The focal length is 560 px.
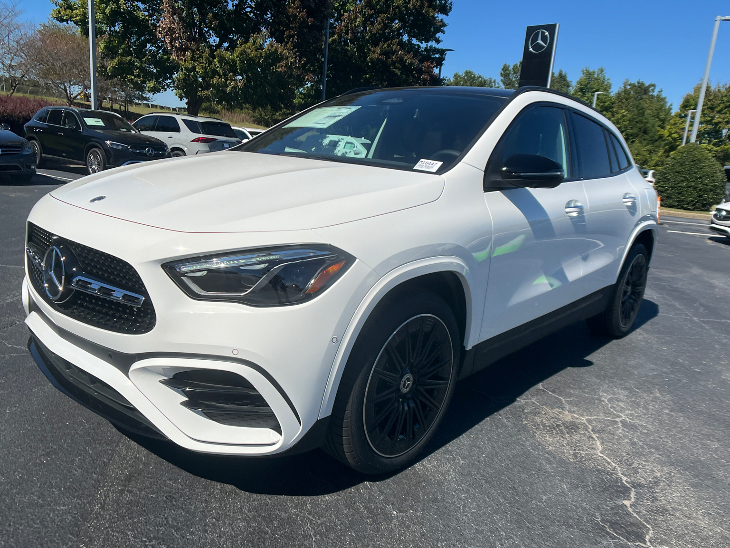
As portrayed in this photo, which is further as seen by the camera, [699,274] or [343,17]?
[343,17]

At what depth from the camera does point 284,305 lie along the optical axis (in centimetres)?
187

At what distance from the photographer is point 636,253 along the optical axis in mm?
4555

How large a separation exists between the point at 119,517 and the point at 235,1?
25414 millimetres

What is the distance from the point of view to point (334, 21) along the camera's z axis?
32113mm

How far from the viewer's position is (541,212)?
3061 mm

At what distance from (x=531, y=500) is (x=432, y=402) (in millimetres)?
590

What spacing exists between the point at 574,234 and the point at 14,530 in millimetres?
3101

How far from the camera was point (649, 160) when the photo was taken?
37077 millimetres

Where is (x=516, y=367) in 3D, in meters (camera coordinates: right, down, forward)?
(1.07, 0.66, 3.98)

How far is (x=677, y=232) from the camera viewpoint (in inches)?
513

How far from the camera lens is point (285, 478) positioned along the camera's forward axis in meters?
2.43

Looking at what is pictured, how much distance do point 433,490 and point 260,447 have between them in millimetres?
880

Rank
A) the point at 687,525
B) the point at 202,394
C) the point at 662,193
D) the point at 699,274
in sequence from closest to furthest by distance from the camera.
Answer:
the point at 202,394 < the point at 687,525 < the point at 699,274 < the point at 662,193

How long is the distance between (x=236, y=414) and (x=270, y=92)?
24.3 meters

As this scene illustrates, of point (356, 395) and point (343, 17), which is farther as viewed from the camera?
point (343, 17)

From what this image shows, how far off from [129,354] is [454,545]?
139 cm

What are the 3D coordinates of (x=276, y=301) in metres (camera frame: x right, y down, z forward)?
(-0.30, 0.09, 1.87)

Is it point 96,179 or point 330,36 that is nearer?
point 96,179

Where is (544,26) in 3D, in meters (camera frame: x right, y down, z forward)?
(4.35, -6.01, 13.70)

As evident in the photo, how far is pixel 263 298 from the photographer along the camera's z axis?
6.13 ft

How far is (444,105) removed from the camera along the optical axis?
3250 mm

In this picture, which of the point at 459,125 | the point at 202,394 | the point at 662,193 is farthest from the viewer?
the point at 662,193
